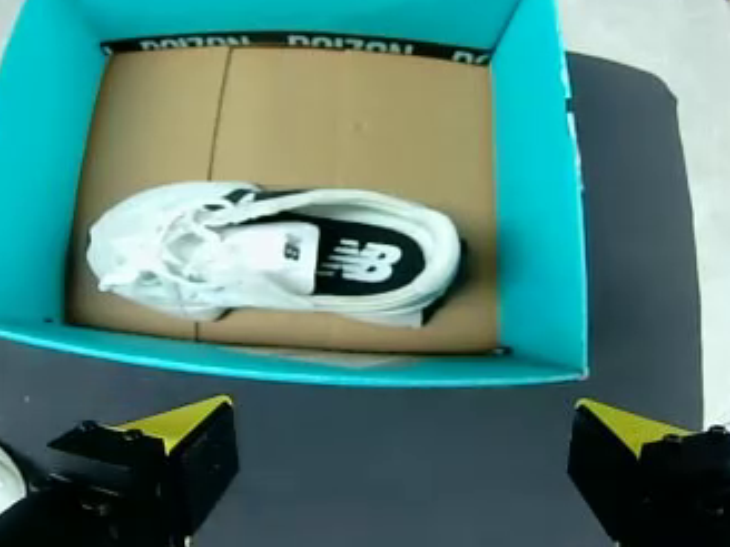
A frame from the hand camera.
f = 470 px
Q1. Teleop here, how wide is the shoe seen at (196, 250) so I can set the jaws? Use metres.
A1. Approx. 0.078 m

Q2. What is the distance between the teal box seen at (464, 5) and the tongue seen at (277, 250), measured point to point? Use metres.
A2. Approx. 0.240 m

Q3. what depth is the teal box seen at (464, 5) at
Use metres.
A3. Approx. 0.345 m

Q4. Range to the shoe seen at (196, 250)? Use metres.
A4. Approx. 0.296 m

Q5. Who's farther from the camera here, the shoebox seen at (395, 67) or the tongue seen at (277, 250)?
A5. The shoebox

